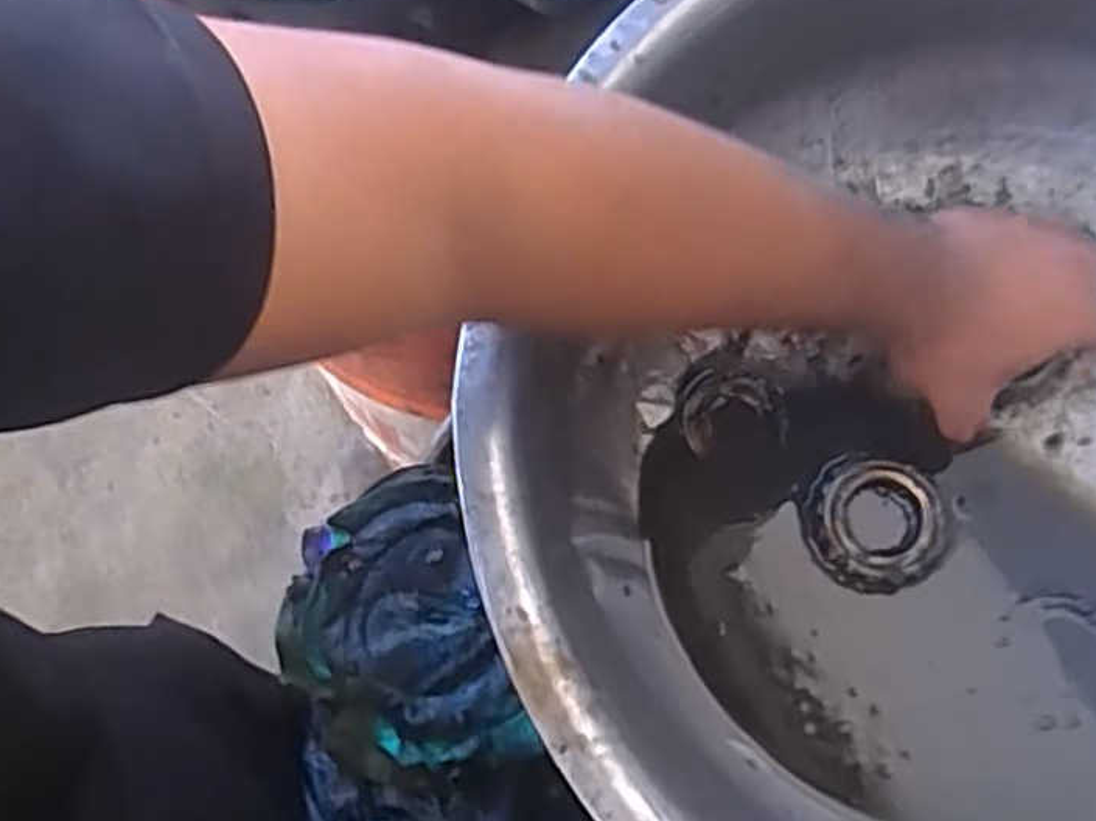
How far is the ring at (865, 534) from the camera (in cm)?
51.4
